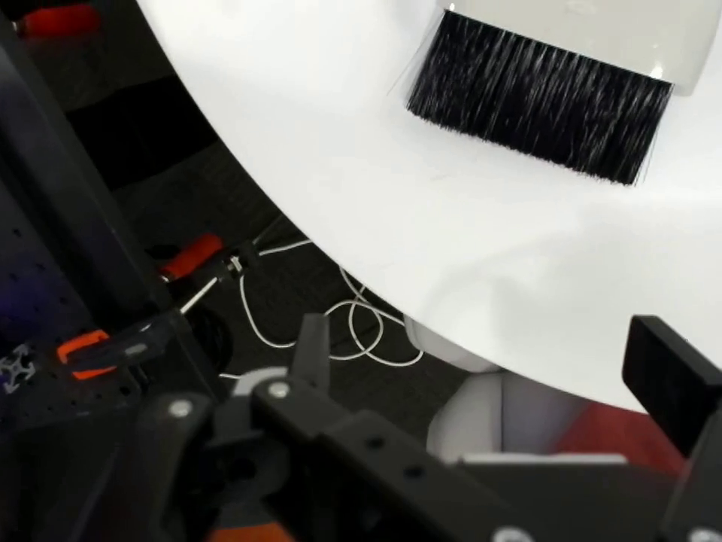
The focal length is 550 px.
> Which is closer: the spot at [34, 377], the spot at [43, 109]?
The spot at [43, 109]
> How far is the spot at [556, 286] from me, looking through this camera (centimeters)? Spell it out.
Forty-one centimetres
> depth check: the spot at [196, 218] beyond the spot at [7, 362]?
Yes
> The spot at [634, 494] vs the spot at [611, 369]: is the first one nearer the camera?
Yes
